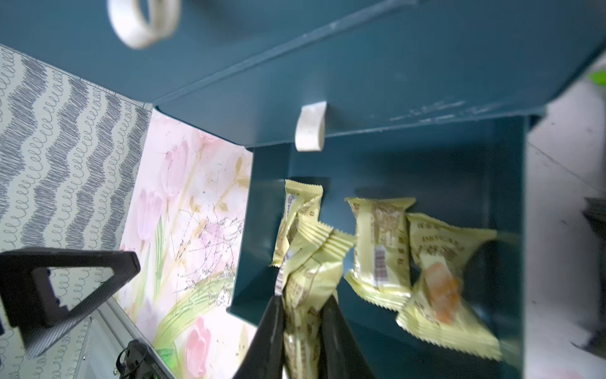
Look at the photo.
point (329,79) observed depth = 8.6 cm.
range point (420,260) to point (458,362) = 7.2 cm.
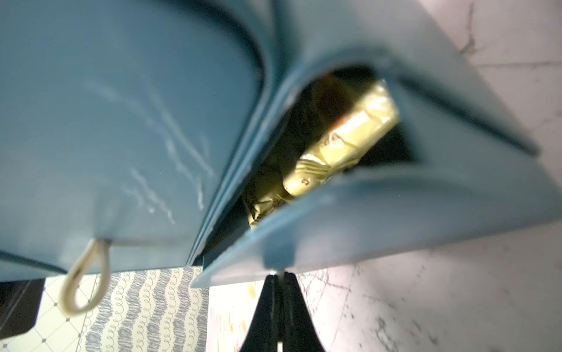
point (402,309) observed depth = 8.1 cm.
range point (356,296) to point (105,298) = 61.1 cm.
